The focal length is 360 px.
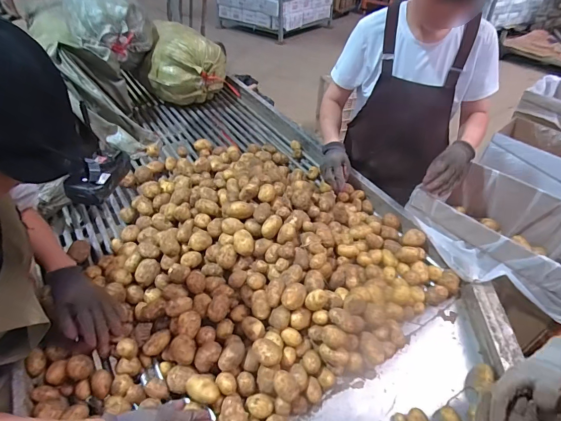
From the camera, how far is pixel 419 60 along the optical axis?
0.967 meters

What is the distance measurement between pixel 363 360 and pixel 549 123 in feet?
4.505

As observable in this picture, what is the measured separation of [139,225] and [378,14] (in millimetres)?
873

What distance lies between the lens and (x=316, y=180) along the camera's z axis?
115.8cm

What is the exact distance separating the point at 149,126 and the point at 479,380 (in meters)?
1.320

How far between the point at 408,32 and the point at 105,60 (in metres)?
0.959

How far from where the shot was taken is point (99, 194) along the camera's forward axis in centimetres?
43.1

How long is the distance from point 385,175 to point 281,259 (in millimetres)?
557

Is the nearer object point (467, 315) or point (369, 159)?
point (467, 315)

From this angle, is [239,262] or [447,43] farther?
[447,43]

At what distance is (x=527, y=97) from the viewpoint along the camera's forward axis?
1503 millimetres

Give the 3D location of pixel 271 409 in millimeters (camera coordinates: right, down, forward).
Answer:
(-16, 348, 625)

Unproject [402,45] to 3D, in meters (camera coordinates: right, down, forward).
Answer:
(0.332, -0.448, 0.968)

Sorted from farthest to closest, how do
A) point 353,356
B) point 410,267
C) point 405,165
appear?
point 405,165 > point 410,267 > point 353,356

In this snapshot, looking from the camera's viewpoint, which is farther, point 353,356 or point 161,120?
point 161,120

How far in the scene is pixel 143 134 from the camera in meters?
1.223

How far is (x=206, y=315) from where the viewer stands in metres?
0.735

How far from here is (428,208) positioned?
0.955 metres

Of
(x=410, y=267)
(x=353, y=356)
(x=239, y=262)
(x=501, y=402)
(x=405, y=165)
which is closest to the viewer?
(x=501, y=402)

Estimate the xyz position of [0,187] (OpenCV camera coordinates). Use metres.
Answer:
(-0.355, -0.029, 0.452)

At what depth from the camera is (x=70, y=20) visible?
1.282 metres

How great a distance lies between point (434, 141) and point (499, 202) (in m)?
0.276

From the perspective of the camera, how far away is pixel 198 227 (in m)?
0.842
